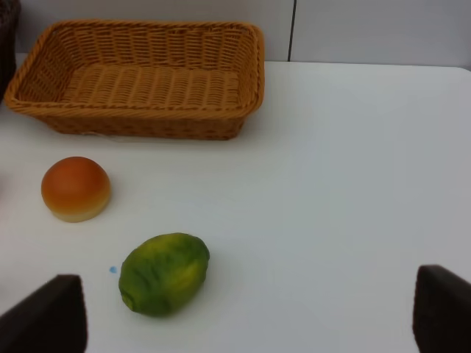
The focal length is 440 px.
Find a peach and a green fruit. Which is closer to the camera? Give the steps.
Peach: at (75, 188), depth: about 44.9 cm
Green fruit: at (164, 273), depth: about 36.2 cm
Compare the depths: 36.2 < 44.9
Closer to the camera: green fruit
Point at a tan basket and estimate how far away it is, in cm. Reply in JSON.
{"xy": [250, 73], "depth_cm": 58.3}
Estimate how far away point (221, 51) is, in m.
0.640
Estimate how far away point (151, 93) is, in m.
0.618
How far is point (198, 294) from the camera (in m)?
0.414
